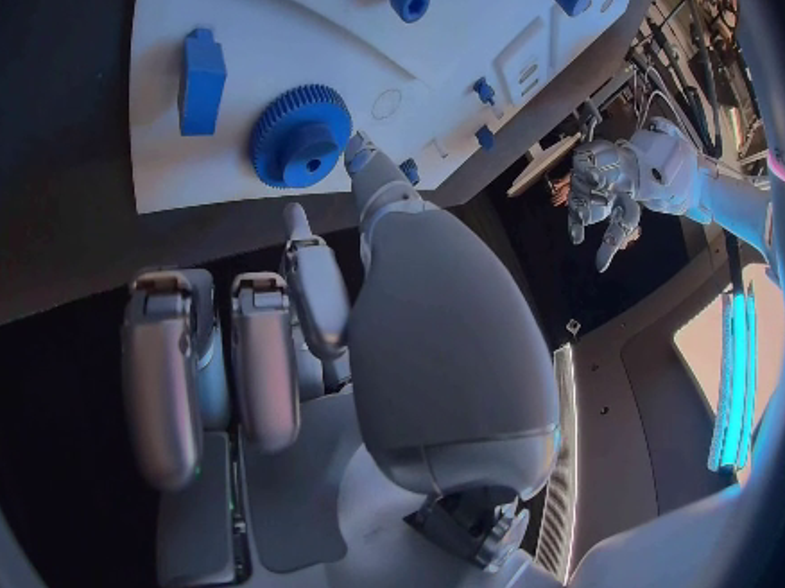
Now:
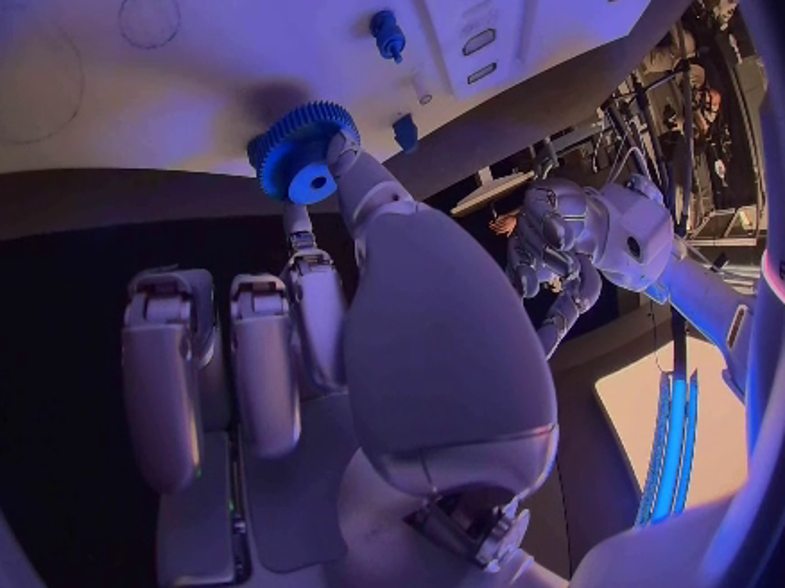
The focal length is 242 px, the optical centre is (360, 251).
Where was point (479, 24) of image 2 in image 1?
[527, 66]
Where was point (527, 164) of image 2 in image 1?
[573, 126]
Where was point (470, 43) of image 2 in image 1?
[522, 76]
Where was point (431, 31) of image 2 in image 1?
[502, 79]
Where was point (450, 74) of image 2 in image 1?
[512, 96]
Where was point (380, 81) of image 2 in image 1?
[473, 112]
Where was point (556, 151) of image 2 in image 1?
[597, 106]
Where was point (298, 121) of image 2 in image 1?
moved
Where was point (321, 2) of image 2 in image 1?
[456, 85]
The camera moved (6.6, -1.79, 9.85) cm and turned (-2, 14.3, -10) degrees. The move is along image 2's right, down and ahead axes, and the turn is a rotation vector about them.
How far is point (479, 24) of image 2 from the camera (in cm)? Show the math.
Same point in image 1: (527, 66)
Lens distortion: too large to triangulate
Depth by eye ~ 10.4 cm
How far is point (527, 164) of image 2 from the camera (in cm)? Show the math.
Same point in image 1: (573, 126)
Lens distortion: too large to triangulate
Depth by eye ~ 135.6 cm
